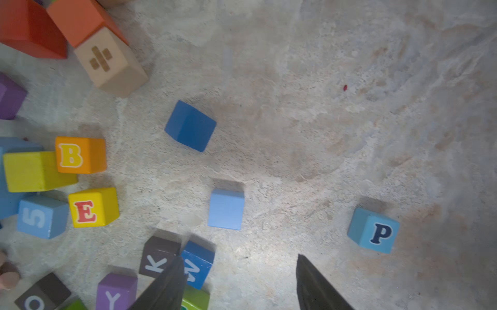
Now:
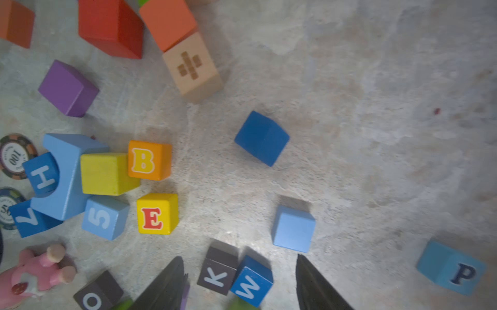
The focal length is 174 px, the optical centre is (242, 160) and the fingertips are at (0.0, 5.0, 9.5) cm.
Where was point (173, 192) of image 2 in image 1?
[111, 185]
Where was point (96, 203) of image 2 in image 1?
[29, 202]
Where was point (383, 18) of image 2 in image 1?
[287, 7]
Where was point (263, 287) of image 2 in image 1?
[203, 269]
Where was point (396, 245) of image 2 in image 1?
[327, 215]
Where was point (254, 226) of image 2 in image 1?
[193, 212]
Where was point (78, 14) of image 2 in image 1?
out of view
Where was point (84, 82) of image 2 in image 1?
[9, 83]
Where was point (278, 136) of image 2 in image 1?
[204, 122]
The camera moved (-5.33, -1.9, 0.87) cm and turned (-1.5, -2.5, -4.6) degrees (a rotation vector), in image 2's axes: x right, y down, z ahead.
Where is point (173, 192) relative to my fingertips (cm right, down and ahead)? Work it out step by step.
Match in image 1: (111, 185)
Lens distortion: small
With the camera's turn undone = (111, 185) rotated by (1.5, 2.5, 4.6) degrees = (122, 170)
Disparity in x = 122 − 173 = -51 px
Pixels from centre = 122 − 242 = -120 px
Depth = (focal length × move right − pixels from centre × move ahead) / disparity = (174 × (-5.33) − (-120) × 0.87) / (-51) = (-927.42 − (-104.4)) / (-51) = -823.02 / (-51) = 16.1 cm
Right of the camera ≈ -6.4 cm
Down from the camera ≈ 2.7 cm
Offset = (right, down, depth) − fingertips = (-6.4, 2.7, 16.1) − (0.0, 5.0, 9.5) = (-6.4, -2.3, 6.6) cm
Would the fingertips close on that exact spot? no
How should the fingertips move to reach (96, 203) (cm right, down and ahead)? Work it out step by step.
Match in image 1: (29, 202)
Lens distortion: small
With the camera's turn undone = (29, 202) rotated by (1.5, 2.5, 4.6) degrees = (46, 179)
Disparity in x = 46 − 96 = -50 px
Pixels from centre = 46 − 242 = -196 px
Depth = (focal length × move right − pixels from centre × move ahead) / disparity = (174 × (-5.33) − (-196) × 0.87) / (-50) = (-927.42 − (-170.52)) / (-50) = -756.9 / (-50) = 15.1 cm
Right of the camera ≈ -12.7 cm
Down from the camera ≈ 3.4 cm
Offset = (right, down, depth) − fingertips = (-12.7, 3.4, 15.1) − (0.0, 5.0, 9.5) = (-12.7, -1.6, 5.6) cm
Would the fingertips close on that exact spot? no
